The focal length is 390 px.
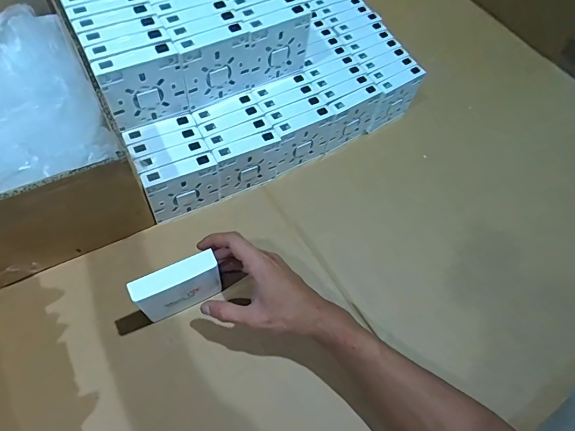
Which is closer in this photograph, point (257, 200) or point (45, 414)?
point (45, 414)

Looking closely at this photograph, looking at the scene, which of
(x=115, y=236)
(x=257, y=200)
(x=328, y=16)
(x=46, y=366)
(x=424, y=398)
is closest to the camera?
(x=424, y=398)

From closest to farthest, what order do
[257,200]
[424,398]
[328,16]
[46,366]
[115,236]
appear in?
[424,398] < [46,366] < [115,236] < [257,200] < [328,16]

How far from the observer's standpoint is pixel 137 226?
0.480m

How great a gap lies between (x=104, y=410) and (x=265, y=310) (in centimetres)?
19.2

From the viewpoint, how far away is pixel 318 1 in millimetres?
622

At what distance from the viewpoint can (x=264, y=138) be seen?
0.479 m

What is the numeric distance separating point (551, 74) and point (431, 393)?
69.8 cm

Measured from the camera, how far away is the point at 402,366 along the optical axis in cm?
37.4

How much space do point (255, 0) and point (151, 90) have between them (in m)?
0.169

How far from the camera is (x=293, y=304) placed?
0.384 m

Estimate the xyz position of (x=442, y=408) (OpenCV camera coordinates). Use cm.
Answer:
(14.6, 18.2, 36.0)

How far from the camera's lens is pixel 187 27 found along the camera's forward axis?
0.426 metres

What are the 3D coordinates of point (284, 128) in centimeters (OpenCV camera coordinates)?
(-0.4, -11.1, 49.3)

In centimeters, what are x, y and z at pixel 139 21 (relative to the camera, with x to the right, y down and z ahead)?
(-16.1, -21.2, 42.1)

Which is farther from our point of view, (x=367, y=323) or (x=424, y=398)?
(x=367, y=323)

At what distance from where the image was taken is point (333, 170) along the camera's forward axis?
650mm

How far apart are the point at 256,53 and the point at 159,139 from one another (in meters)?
0.157

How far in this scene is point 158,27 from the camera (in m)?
0.420

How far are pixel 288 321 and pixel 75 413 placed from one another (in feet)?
0.758

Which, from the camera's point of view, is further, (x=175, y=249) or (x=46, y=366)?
(x=175, y=249)

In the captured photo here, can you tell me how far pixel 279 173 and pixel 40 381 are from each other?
367 mm

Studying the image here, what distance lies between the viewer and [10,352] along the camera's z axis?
1.341ft
